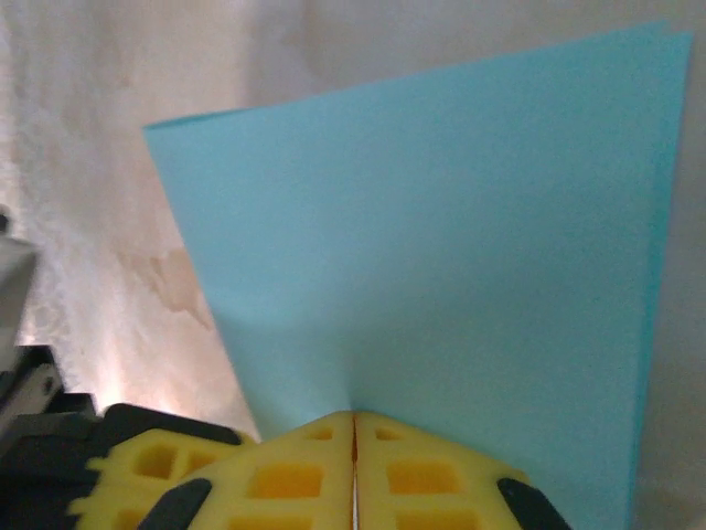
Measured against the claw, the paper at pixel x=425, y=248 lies right.
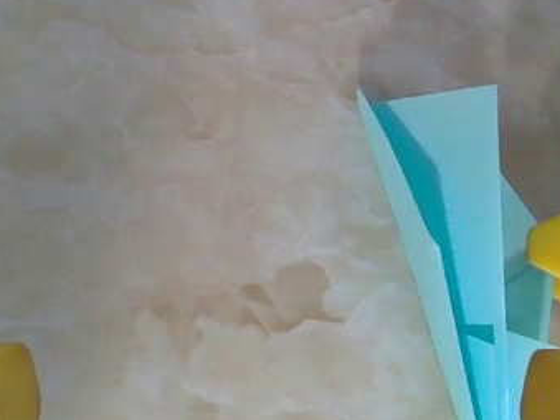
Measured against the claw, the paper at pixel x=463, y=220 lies right.
